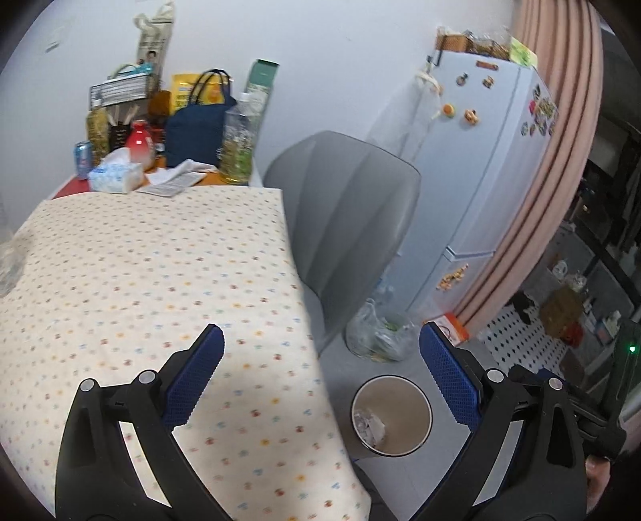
[request] Looking at this photo, would you say pixel column 260, row 413 is nearer to the camera than pixel column 404, row 322? True or false?
[reply] true
[request] How much further from the camera does the tissue pack near column 115, row 174 appear to be than the table near column 140, row 280? Reply in plain English.
[reply] Something like 0.112 metres.
[request] Is pixel column 286, row 219 nearer to the camera than pixel column 222, row 254, or the other way round? Reply in plain English.
[reply] Pixel column 222, row 254 is in front.
[request] distance camera pixel column 303, row 451
Reply in plain English.
[reply] I'd estimate 0.182 metres.
[request] When you look at this photo, can you tell me which of the two, pixel column 294, row 133 or pixel column 340, row 157, is positioned farther away from the camera that took it? Reply in plain English.
[reply] I think pixel column 294, row 133.
[request] How distant is the tissue pack near column 115, row 174 from pixel column 294, row 133? Reply in plain English.
[reply] Roughly 0.732 metres.
[request] Judging from the image, how far is pixel column 222, row 254 from the table near column 140, row 280? Reply in plain English.
[reply] It comes to 0.140 metres.
